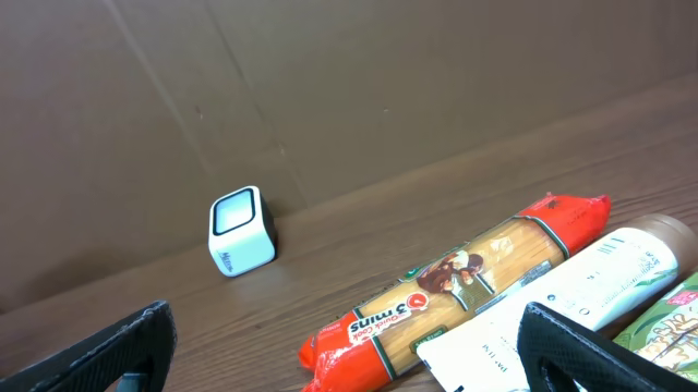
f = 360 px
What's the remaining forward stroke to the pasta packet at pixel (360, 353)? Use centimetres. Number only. 12.9
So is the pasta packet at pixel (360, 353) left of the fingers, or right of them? right
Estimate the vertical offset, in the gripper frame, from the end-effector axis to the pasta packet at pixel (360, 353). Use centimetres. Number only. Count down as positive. 15.8
